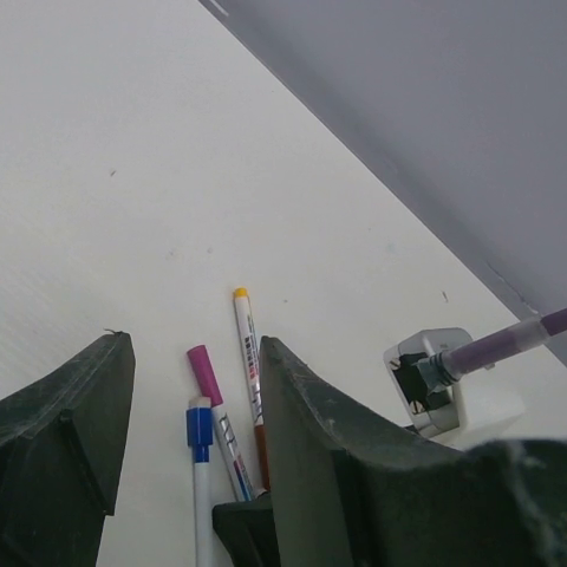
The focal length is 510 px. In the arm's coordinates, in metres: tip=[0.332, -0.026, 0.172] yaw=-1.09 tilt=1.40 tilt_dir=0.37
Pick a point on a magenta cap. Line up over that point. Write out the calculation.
Magenta cap: pixel (197, 354)
Spot straight below the gripper: (43, 440)
Error right in the picture ≈ 0.092 m
Error up in the picture ≈ 0.066 m
Picture right, in the arm's axes = (cos(yaw), sin(yaw)) = (cos(-1.09), sin(-1.09)) = (0.462, -0.887)
Picture up, in the arm's axes = (-sin(yaw), cos(yaw)) = (0.887, 0.462)
Move = error right × picture right + error up × picture up = 0.092 × (0.462, -0.887) + 0.066 × (0.887, 0.462) = (0.101, -0.051) m
Goal = tip + move = (0.332, -0.026) + (0.101, -0.051) = (0.433, -0.077) m
Distance to move = √(0.101² + (-0.051)²) = 0.113 m
Already lined up (within 0.02 m)? 0.113 ≥ 0.02, so no
